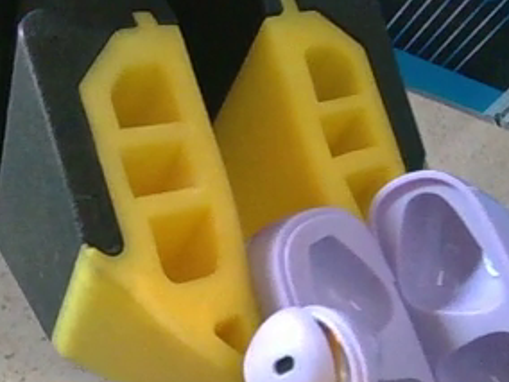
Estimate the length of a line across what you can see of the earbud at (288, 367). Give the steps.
Actual size ≈ 1.6 cm
Opposite edges: (244, 367), (368, 367)
Size in the image = 368 − 244 = 124 px
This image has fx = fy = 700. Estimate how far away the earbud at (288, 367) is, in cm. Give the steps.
Distance = focal length × actual size ÷ size in the image = 700 × 1.6 ÷ 124 = 9.0 cm
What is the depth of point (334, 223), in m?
0.106
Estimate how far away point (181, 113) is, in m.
0.107
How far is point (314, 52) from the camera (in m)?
0.122
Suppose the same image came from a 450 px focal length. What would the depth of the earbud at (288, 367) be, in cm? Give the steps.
Distance = focal length × actual size ÷ size in the image = 450 × 1.6 ÷ 124 = 5.8 cm
